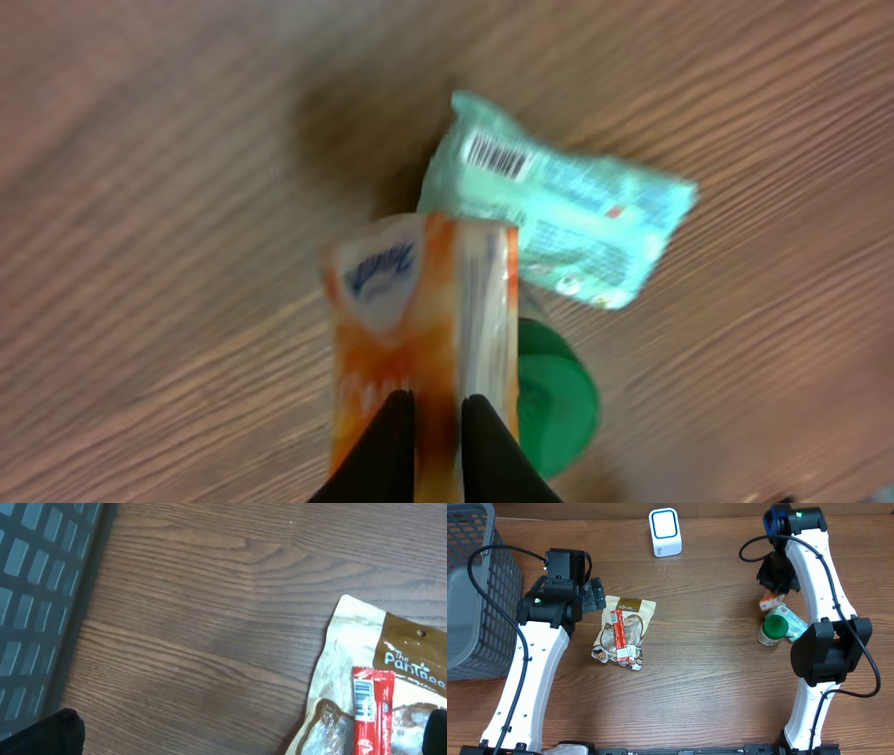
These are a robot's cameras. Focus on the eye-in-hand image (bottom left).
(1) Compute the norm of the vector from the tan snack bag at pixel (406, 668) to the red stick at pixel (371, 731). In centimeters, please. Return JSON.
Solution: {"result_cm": 6.3}
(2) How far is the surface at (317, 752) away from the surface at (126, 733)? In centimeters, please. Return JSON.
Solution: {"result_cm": 18.4}
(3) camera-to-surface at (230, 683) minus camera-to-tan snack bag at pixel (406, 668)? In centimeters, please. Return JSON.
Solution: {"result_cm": 5.4}
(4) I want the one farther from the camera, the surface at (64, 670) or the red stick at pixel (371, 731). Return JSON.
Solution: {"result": "surface at (64, 670)"}
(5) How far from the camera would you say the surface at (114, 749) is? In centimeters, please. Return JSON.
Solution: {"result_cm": 32.9}
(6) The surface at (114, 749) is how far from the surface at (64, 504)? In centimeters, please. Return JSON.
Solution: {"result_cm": 23.0}
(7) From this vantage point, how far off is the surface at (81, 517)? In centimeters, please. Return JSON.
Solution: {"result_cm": 29.9}
